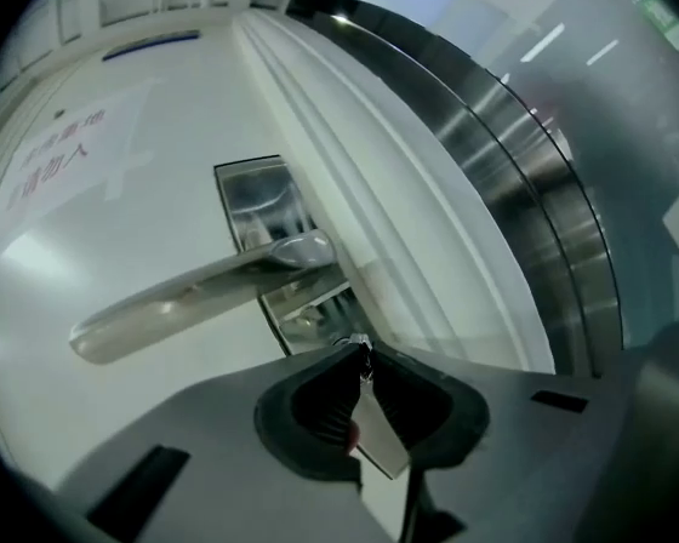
I'm checking: the steel lock plate at pixel (251, 203) further than 8 centimetres from the camera? Answer yes or no.
yes
distance the steel lock plate at pixel (251, 203) and the surface at (458, 291)
(in cm) No need to be exact.
That's roughly 20 centimetres.
Depth of the surface at (403, 221) from the viewer (cm)? No need to be exact.
That's 15 centimetres.
